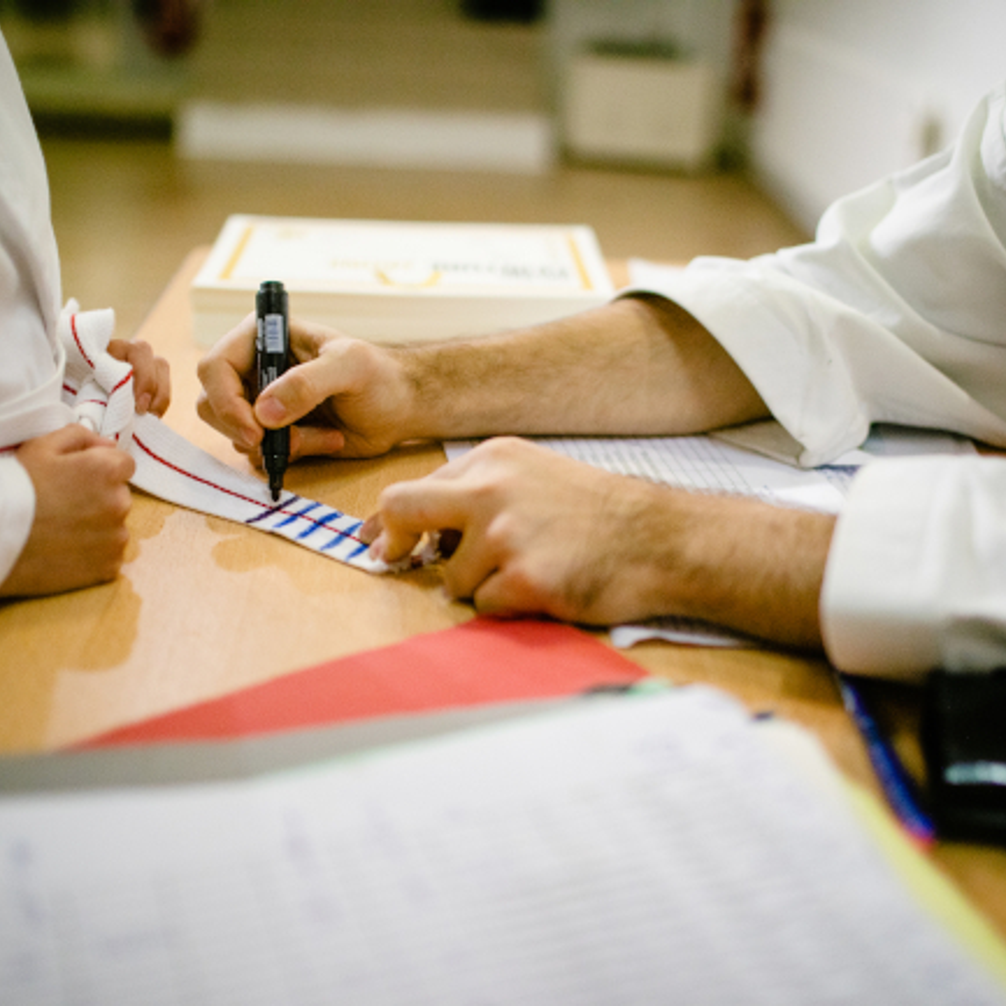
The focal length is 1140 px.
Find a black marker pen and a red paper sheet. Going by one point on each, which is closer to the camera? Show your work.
Black marker pen: at (272, 370), depth ≈ 63.8 cm
Red paper sheet: at (400, 684), depth ≈ 48.4 cm
Depths: 48.4 < 63.8
Closer to the camera: red paper sheet
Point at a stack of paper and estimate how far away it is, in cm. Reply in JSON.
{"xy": [400, 277], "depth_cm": 86.2}
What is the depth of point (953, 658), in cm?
47.9
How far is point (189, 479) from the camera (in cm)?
63.1
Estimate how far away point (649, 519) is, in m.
0.55
